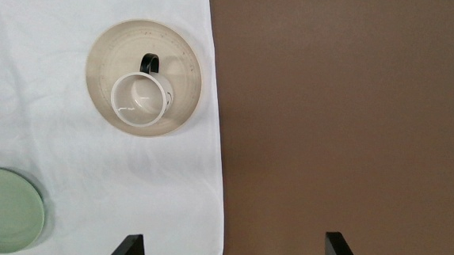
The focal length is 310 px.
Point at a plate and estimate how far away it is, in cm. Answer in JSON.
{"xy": [102, 62], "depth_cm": 59.7}
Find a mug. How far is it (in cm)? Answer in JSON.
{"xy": [141, 99], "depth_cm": 61.7}
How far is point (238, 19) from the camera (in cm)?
58.9
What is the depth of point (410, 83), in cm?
61.2
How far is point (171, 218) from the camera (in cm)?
67.8
